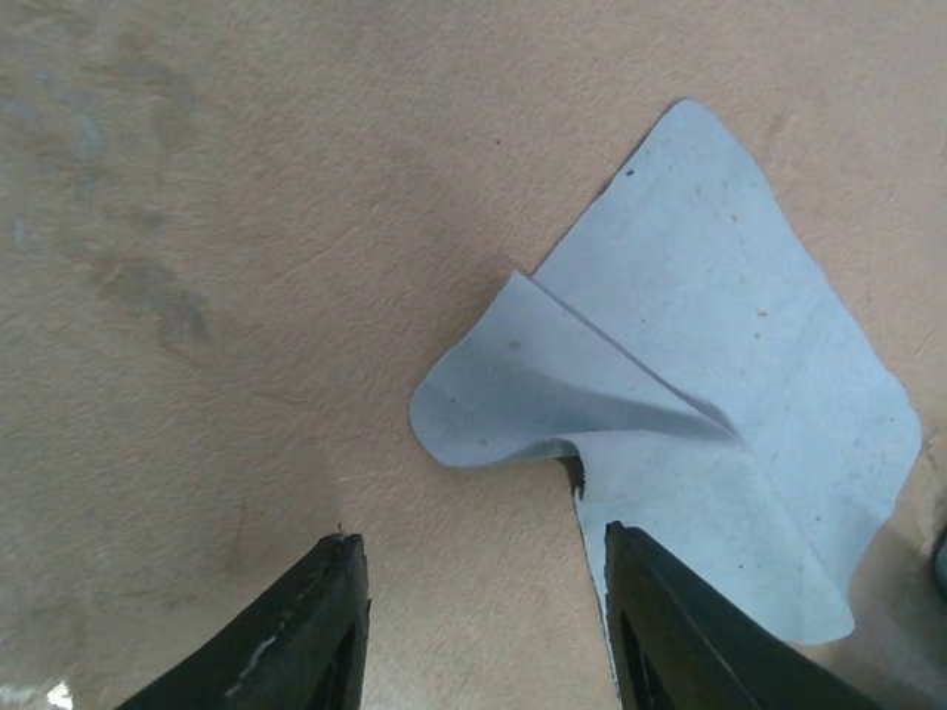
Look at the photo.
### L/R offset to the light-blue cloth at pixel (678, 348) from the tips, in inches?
right 1.8 inches

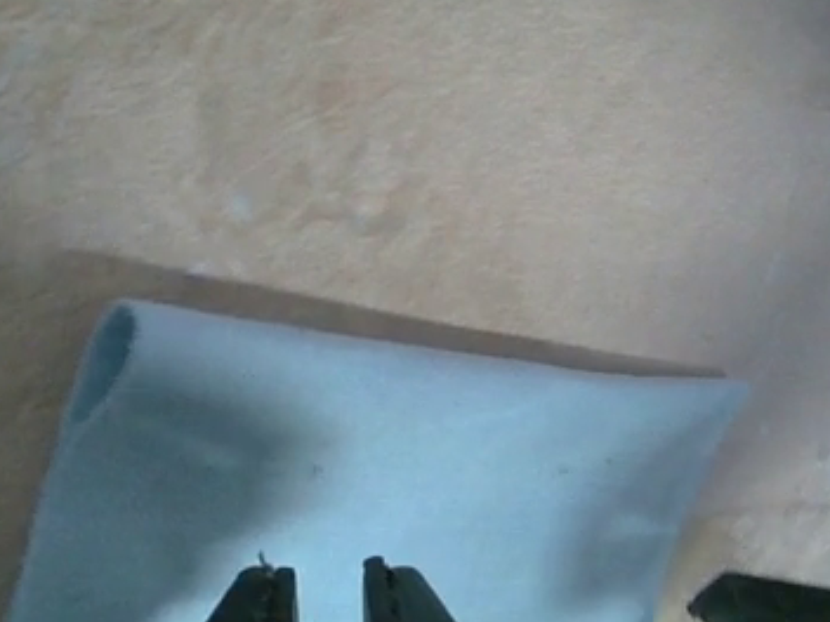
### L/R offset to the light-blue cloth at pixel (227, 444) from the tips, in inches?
left 0.4 inches

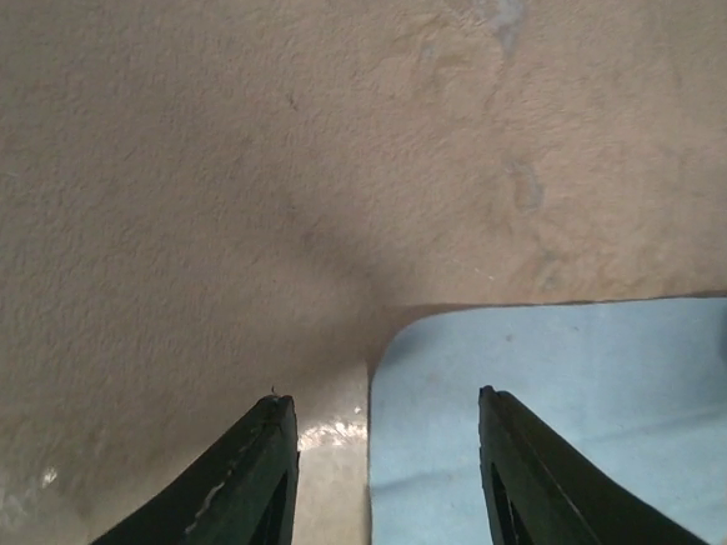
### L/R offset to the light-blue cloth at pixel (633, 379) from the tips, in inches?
right 2.9 inches

